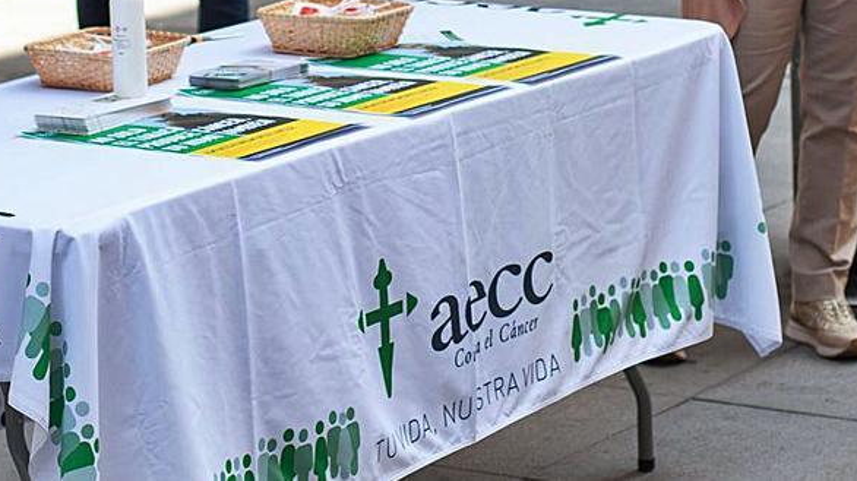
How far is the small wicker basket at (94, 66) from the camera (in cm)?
437.1
